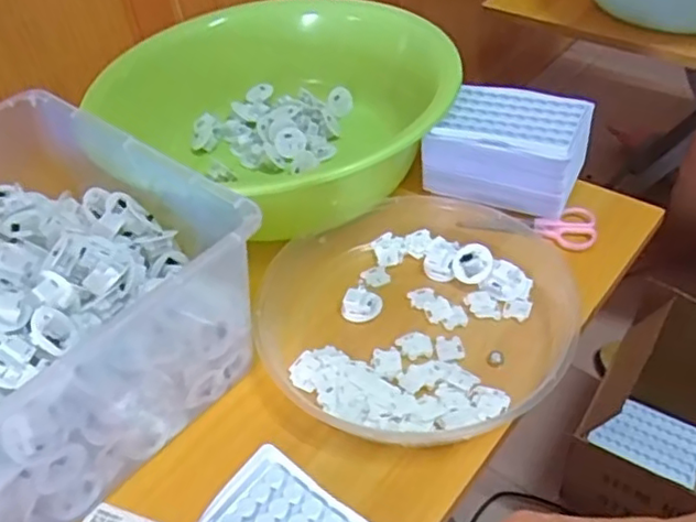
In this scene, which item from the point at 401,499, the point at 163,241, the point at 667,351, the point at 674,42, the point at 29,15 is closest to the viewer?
the point at 401,499

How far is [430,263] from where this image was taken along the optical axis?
554mm

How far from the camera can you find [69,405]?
1.312 ft

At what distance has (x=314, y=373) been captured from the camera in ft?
1.614

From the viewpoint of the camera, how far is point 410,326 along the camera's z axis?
52.7 cm

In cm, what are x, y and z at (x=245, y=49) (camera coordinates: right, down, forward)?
(-11.0, -22.7, 71.8)

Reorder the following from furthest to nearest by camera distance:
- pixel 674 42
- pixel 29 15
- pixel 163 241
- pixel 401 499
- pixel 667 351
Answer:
pixel 667 351
pixel 674 42
pixel 29 15
pixel 163 241
pixel 401 499

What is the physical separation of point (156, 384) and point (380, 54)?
1.416 feet

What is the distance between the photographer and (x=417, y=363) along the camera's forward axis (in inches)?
19.51

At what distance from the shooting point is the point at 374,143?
0.748m

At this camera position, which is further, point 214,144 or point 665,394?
point 665,394

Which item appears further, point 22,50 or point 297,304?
point 22,50

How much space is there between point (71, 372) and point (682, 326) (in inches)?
28.80

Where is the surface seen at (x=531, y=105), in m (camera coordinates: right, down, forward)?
(0.164, -0.139, 0.601)

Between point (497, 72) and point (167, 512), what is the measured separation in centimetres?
142.2

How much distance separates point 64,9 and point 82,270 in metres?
0.393

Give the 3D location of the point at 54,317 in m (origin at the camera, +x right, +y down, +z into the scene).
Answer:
(-0.179, 0.035, 0.410)

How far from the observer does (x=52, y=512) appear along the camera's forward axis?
16.53 inches

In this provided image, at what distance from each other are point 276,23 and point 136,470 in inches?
18.39

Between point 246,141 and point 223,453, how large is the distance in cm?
35.1

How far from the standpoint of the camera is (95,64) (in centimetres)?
75.6

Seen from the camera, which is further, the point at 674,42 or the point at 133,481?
the point at 674,42

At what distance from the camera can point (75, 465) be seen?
0.398 m
